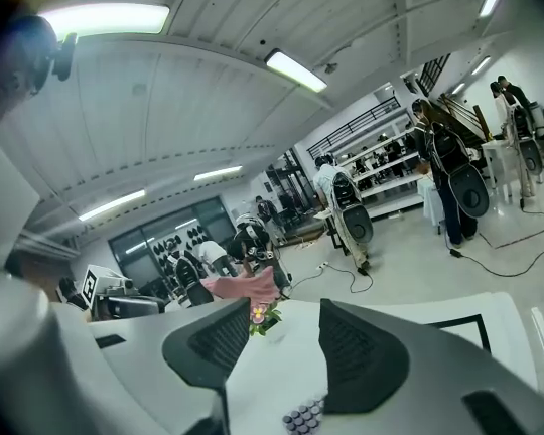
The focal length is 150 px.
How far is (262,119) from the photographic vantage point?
277.9 cm

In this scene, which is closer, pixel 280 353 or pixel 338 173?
pixel 280 353

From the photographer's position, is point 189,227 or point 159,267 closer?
point 159,267

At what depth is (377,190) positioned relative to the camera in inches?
104.18

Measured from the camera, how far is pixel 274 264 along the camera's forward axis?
2016mm

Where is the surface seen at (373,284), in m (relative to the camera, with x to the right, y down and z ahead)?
(1.100, 0.734, 1.358)

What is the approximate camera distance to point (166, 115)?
1.59m

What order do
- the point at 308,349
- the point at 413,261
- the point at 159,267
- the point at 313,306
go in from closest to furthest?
the point at 308,349, the point at 313,306, the point at 413,261, the point at 159,267

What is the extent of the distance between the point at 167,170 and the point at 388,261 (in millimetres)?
4086

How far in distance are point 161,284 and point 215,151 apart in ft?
11.79

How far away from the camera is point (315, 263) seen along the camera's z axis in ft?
8.52

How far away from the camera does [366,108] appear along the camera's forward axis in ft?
20.51

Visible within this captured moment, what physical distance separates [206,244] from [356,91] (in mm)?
4990

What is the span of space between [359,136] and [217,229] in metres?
4.68

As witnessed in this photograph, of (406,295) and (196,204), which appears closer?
(406,295)

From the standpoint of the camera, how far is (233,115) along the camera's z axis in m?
2.30

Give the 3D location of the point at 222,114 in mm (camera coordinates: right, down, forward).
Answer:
(-817, -1638, 2151)

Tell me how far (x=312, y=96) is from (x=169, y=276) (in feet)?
17.26

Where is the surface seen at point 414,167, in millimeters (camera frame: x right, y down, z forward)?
(2705, -1015, 2140)

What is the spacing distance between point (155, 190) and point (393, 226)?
5.08 metres

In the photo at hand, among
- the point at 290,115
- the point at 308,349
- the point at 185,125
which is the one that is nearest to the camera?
the point at 308,349

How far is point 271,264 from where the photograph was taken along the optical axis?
199.7cm

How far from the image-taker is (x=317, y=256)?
282.7cm
